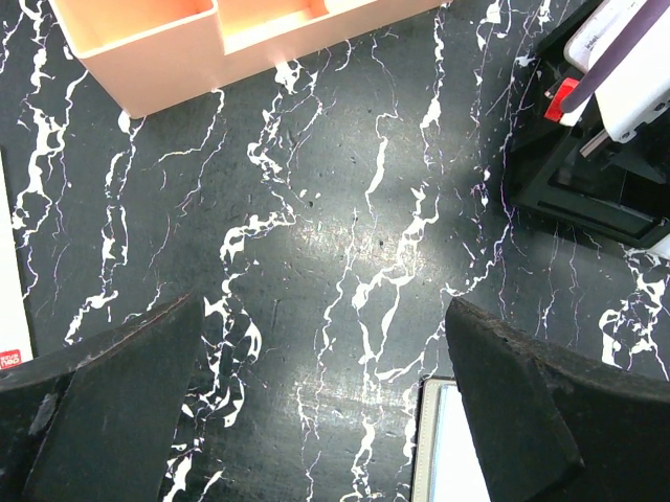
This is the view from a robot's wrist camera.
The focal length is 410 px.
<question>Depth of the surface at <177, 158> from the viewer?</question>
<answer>The surface at <177, 158> has a depth from the camera of 31.3 cm.</answer>
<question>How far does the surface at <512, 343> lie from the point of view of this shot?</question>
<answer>Seen from the camera, the surface at <512, 343> lies at a depth of 9.8 cm.</answer>
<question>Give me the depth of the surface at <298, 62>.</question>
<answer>From the lens, the surface at <298, 62> is about 32.9 cm away.</answer>
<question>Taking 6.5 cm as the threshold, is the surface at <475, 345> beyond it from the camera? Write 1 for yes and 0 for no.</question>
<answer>1</answer>
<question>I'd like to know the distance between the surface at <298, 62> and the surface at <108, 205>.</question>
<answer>Straight-line distance, the surface at <298, 62> to the surface at <108, 205>: 18.5 cm.</answer>
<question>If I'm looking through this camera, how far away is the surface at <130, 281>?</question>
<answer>From the lens, the surface at <130, 281> is about 30.2 cm away.</answer>
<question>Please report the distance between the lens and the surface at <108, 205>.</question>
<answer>The surface at <108, 205> has a depth from the camera of 30.4 cm.</answer>
